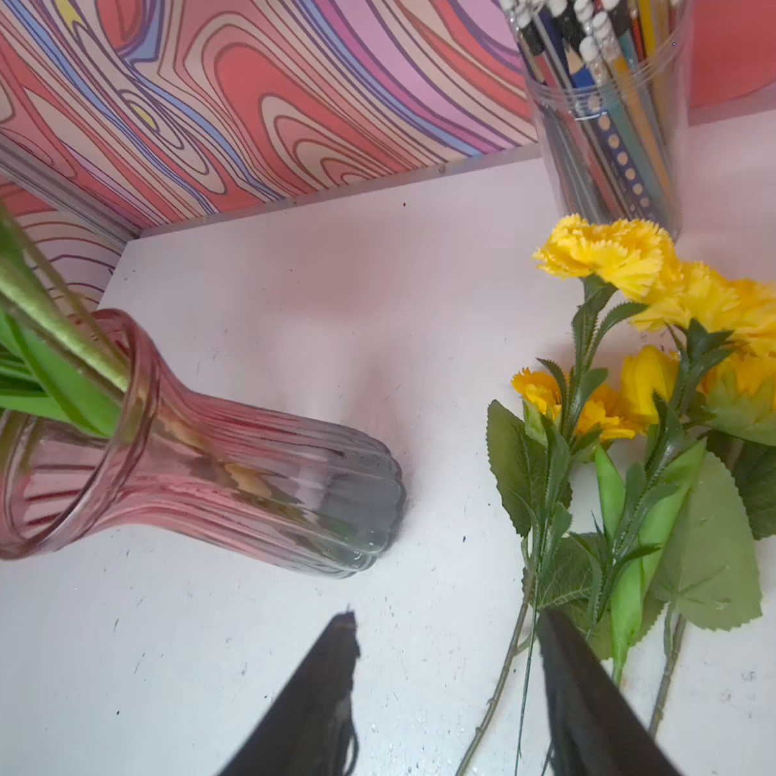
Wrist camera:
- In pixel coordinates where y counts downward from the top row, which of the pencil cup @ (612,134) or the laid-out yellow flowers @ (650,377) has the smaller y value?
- The pencil cup.
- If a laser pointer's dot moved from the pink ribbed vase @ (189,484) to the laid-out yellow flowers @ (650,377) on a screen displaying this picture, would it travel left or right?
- Right.
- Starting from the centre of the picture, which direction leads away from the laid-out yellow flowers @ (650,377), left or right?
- Left.
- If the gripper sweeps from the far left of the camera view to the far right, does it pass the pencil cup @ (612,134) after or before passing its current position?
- After.
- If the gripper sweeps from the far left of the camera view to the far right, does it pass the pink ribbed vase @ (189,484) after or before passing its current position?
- Before.
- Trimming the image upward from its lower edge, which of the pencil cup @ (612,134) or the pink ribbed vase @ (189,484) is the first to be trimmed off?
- The pink ribbed vase.
